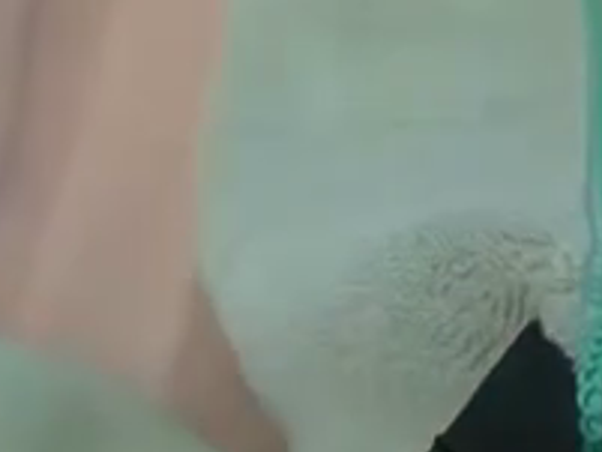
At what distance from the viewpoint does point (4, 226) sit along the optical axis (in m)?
0.31

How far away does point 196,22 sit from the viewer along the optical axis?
0.34 metres

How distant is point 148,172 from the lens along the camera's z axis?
0.31m

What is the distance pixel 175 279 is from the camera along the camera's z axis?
29.0 cm

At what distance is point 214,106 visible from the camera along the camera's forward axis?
31.8cm

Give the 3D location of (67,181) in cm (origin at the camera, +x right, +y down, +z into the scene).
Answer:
(-6.9, -1.4, 31.3)

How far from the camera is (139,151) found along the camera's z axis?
0.32 meters

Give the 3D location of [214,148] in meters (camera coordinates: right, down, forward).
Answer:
(-0.025, -0.024, 0.306)

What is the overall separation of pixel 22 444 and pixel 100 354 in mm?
45

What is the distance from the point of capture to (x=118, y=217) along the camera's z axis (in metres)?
0.30

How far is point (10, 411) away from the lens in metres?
0.24

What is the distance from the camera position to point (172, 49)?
1.102ft

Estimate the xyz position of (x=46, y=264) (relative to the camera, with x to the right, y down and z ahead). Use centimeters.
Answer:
(-7.1, 1.1, 29.8)
